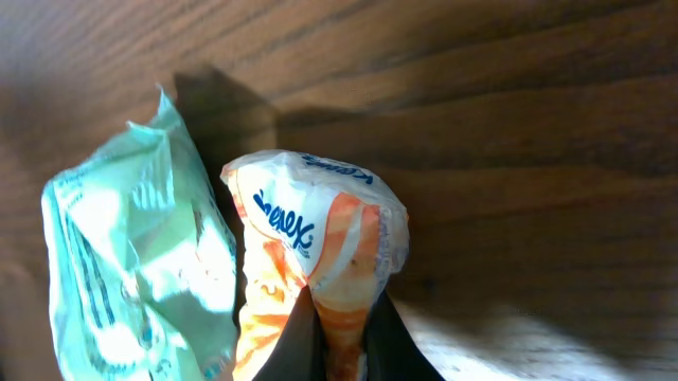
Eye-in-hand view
Prompt: Find the depth of the spot at pixel (264, 206).
a: 6.9 inches b: 1.6 inches c: 3.3 inches
Response: c

Prompt: depth from camera for the spot at pixel (142, 210)
a: 6.7 inches b: 3.3 inches
Response: b

Prompt: Please report the distance between the lens and the spot at pixel (486, 83).
a: 3.2 inches b: 1.6 inches
Response: a

Prompt: Tell me the distance from the viewpoint to the spot at pixel (71, 131).
a: 41.8 inches b: 13.0 inches c: 7.3 inches d: 23.3 inches
Response: c

Prompt: What distance separates the spot at pixel (444, 73) from the camera?
a: 1.6 inches b: 0.8 inches c: 3.4 inches d: 7.1 inches
Response: c

Prompt: How far does the camera sit from the spot at pixel (553, 164)?
a: 3.1 inches b: 2.1 inches
Response: a

